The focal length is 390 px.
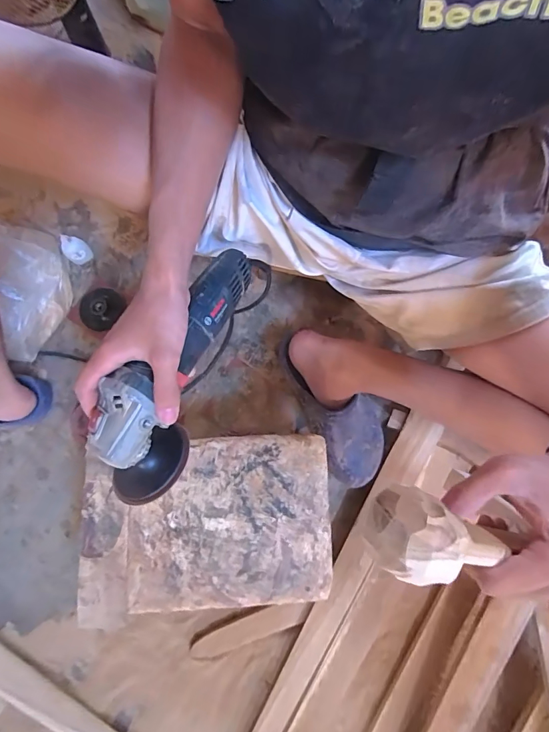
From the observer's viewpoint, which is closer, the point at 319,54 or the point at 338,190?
the point at 319,54

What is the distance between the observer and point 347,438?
0.66m

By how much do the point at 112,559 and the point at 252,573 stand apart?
0.588ft

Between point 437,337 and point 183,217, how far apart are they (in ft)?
1.11

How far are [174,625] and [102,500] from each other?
0.927 ft

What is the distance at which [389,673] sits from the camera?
0.66m

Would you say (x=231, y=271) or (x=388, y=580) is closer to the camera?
(x=231, y=271)

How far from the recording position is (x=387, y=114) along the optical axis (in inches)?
10.93

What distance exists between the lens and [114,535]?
0.52 m

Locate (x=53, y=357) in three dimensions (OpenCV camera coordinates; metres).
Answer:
(-0.415, -0.017, 0.728)

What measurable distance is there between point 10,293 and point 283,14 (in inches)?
25.26

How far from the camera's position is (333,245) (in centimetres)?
42.9

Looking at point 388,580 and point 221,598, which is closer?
point 221,598

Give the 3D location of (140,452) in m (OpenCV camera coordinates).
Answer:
(-0.134, 0.086, 0.392)

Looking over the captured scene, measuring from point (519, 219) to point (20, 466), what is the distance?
0.82 meters

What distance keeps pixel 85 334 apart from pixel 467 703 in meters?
0.85

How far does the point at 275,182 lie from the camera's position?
1.364 feet

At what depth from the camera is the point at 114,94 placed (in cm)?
36.4

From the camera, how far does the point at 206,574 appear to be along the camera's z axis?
52.0cm

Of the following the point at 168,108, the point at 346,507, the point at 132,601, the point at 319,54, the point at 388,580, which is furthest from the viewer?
the point at 346,507

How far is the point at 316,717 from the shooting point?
1.978 feet

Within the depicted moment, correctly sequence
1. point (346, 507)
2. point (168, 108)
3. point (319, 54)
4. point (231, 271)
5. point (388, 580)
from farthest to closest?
point (346, 507)
point (388, 580)
point (231, 271)
point (168, 108)
point (319, 54)

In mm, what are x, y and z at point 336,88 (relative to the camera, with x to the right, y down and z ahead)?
(43, -193, 266)
